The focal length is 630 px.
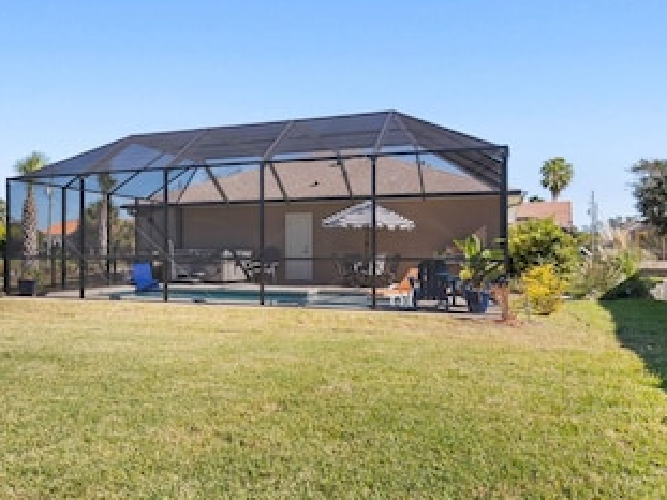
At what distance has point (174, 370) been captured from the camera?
594 cm

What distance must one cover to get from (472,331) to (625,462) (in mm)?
5515

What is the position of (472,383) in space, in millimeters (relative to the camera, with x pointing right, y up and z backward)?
(1143, -1150, -5819)

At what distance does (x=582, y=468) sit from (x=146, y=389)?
3.18m

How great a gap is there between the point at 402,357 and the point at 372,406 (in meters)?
2.21

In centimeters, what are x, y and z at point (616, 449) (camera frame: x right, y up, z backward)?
(159, -116, -409)

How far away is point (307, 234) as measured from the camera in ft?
65.3

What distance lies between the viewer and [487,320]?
34.6ft

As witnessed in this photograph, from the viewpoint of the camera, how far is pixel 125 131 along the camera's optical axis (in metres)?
16.0

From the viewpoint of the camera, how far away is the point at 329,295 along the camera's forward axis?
1460 cm

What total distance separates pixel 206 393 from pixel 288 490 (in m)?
2.06

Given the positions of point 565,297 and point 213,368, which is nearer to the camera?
point 213,368

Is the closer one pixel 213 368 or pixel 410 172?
pixel 213 368

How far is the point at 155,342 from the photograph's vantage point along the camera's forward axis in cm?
762

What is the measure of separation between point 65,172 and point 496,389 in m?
11.7

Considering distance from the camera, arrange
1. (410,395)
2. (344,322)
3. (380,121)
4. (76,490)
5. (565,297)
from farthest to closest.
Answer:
(565,297)
(380,121)
(344,322)
(410,395)
(76,490)

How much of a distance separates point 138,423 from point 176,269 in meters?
11.6

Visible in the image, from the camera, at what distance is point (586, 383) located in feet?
19.7

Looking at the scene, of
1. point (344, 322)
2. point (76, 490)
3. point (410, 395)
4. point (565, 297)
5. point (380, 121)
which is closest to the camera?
point (76, 490)

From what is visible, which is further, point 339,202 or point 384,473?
point 339,202

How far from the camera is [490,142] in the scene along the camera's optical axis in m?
12.5

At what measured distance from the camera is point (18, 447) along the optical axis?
353cm

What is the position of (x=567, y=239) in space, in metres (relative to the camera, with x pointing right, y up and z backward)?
(5.81, 0.29, -17.75)
